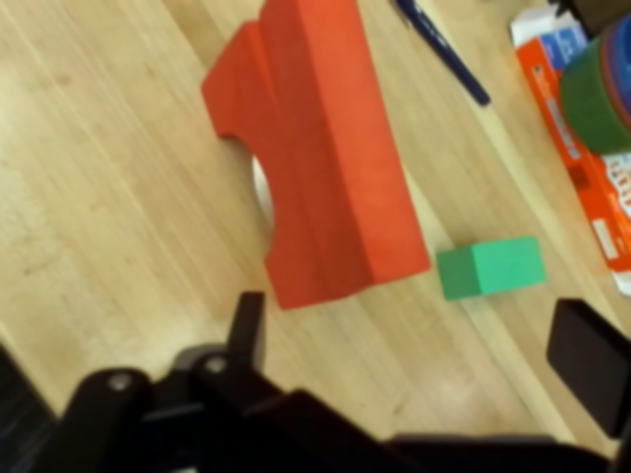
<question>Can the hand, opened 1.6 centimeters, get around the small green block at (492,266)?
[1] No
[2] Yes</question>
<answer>[1] No</answer>
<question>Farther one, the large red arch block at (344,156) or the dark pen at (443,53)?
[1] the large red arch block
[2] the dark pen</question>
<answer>[2] the dark pen</answer>
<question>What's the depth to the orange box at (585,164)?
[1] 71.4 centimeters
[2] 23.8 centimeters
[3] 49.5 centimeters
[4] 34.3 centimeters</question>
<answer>[3] 49.5 centimeters</answer>
